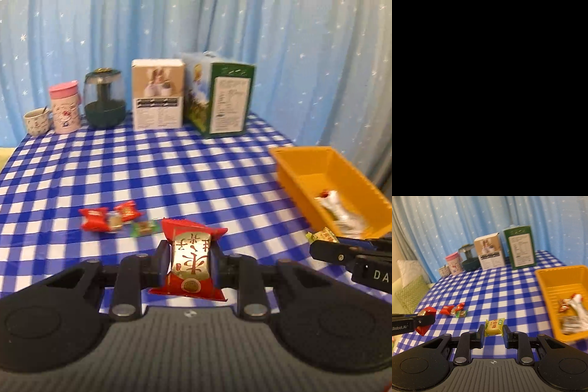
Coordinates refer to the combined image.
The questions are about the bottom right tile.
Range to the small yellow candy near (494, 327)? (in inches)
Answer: Relative to the camera, the small yellow candy near (494, 327) sits at a depth of 5.2 in.
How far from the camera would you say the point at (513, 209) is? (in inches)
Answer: The point at (513, 209) lies at roughly 24.2 in from the camera.
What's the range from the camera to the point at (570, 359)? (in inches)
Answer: The point at (570, 359) has a depth from the camera of 1.8 in.
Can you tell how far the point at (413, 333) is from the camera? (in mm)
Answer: Measured from the camera, the point at (413, 333) is 371 mm away.
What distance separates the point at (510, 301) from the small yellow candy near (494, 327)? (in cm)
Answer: Between the point at (510, 301) and the small yellow candy near (494, 327), the distance is 24.2 cm.
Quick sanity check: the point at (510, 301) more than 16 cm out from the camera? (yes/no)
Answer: Yes
